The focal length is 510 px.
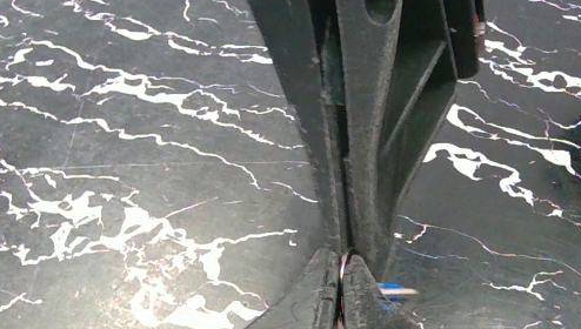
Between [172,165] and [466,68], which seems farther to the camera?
[172,165]

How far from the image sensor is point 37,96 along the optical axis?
359 millimetres

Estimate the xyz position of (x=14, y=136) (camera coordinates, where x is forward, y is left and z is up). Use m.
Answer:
(0.335, 0.169, 0.016)

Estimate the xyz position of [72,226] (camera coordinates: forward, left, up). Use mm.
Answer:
(288, 117, -34)

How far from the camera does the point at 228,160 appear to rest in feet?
1.035

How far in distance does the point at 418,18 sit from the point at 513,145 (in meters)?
0.196

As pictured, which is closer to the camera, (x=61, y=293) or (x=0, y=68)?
(x=61, y=293)

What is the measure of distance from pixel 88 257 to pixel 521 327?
0.737 ft

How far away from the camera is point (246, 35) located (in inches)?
15.69

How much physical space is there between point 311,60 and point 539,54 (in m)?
0.306

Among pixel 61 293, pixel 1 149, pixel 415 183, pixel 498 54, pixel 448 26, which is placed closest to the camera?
pixel 448 26

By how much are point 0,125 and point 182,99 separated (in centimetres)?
11.2

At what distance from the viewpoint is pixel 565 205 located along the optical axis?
0.284m

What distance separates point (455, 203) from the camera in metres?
0.288

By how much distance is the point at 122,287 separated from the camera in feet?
0.860

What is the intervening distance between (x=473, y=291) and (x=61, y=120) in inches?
10.73

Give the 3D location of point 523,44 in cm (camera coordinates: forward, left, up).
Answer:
(38.6, -18.3, 9.5)

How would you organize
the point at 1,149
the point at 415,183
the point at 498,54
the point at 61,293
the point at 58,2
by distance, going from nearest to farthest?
the point at 61,293
the point at 415,183
the point at 1,149
the point at 498,54
the point at 58,2

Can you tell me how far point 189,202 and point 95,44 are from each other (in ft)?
0.559

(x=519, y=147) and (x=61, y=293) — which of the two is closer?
(x=61, y=293)

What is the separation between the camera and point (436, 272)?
260 millimetres

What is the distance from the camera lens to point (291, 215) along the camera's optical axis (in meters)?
0.287

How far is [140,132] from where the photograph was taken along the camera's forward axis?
0.334 m
